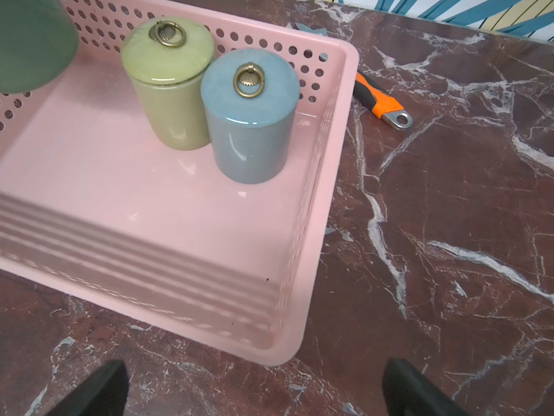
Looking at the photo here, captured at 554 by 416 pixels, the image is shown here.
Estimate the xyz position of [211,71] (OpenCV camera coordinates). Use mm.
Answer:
(-53, -102, 219)

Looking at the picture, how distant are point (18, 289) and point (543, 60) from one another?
66.1 centimetres

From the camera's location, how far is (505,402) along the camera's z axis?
0.227m

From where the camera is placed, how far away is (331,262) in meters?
0.258

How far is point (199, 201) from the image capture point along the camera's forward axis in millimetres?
268

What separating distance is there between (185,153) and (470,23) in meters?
0.474

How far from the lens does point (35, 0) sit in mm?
156

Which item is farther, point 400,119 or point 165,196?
point 400,119

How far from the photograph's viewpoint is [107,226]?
248 mm

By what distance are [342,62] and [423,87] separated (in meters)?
0.163

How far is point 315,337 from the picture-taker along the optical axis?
0.756 ft

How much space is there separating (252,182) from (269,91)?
0.090 meters

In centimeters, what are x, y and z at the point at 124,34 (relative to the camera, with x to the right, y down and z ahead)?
(-17.1, -18.0, 29.5)

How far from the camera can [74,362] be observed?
202 millimetres

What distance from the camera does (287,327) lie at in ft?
0.503

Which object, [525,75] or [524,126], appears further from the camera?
[525,75]

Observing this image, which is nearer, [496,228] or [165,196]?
[165,196]
